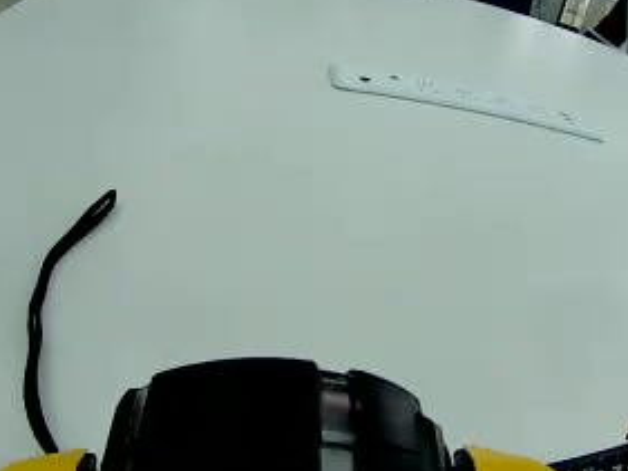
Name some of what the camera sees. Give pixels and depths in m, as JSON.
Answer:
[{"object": "thin black strap", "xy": [41, 284], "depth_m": 0.183}]

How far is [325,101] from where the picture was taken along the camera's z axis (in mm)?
362

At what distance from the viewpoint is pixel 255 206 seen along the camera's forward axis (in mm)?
253

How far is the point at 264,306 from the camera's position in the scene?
0.203 meters

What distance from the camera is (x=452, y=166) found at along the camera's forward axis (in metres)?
0.319

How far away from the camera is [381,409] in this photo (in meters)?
0.093

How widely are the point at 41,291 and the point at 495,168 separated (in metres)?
0.300

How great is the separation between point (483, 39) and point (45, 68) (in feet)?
1.884

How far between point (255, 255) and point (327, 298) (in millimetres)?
41

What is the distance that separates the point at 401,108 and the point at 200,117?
0.165 meters

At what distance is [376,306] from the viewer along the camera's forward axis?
0.697ft

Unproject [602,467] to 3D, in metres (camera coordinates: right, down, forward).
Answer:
(0.108, 0.085, 0.136)

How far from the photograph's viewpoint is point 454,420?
0.568ft

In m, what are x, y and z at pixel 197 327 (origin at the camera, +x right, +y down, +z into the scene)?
(-0.048, 0.038, 0.189)

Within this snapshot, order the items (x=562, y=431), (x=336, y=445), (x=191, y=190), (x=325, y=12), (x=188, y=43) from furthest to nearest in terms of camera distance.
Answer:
(x=325, y=12)
(x=188, y=43)
(x=191, y=190)
(x=562, y=431)
(x=336, y=445)

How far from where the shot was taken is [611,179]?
35.9 centimetres

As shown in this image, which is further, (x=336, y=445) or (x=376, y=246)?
(x=376, y=246)

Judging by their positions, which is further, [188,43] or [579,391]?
[188,43]
